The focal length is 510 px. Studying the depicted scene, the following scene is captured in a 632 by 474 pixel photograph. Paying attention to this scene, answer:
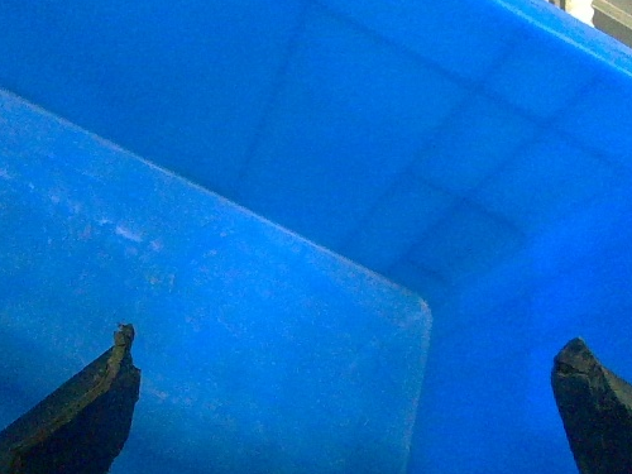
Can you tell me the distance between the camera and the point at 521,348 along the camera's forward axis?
0.206 m

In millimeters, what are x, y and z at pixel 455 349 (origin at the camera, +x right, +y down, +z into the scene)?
(70, 56, 253)

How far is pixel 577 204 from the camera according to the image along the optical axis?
0.671 feet

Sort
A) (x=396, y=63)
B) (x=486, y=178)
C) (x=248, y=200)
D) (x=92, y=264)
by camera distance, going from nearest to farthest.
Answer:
1. (x=396, y=63)
2. (x=486, y=178)
3. (x=92, y=264)
4. (x=248, y=200)

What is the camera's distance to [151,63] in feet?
0.707

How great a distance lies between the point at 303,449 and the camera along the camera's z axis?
236mm

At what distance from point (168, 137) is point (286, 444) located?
6.32 inches

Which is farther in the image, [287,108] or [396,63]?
[287,108]

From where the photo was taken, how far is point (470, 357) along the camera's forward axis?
0.238 metres

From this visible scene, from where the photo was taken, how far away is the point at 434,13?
0.164 metres

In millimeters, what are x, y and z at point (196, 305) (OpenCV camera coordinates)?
(-59, 34, 248)

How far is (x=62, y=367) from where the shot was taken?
0.217 m

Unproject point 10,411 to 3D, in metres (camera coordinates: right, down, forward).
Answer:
(-0.126, 0.072, 0.202)

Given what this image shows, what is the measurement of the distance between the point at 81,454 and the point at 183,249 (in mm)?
184

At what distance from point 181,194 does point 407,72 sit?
14.2cm

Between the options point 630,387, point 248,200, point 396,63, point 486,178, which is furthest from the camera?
point 248,200

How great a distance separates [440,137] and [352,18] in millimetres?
57

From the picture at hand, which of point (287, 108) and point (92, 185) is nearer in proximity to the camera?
point (287, 108)

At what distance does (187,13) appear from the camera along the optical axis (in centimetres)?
19.0

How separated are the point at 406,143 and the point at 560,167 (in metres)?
0.059

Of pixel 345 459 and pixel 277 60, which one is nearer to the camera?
pixel 277 60

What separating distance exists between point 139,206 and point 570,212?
0.202 meters

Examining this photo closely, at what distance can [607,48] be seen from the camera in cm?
16.7
